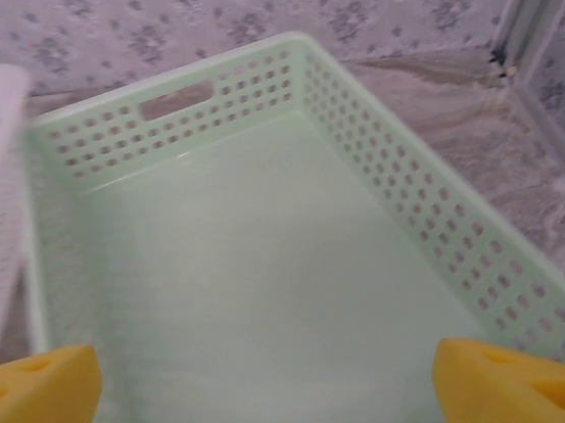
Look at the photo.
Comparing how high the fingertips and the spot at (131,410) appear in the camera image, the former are higher.
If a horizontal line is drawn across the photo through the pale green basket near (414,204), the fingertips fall below it.
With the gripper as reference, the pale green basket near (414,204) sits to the right.
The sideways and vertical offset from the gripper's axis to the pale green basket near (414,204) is 0.109 m right and 0.046 m down.
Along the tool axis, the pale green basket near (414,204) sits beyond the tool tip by 0.190 m.
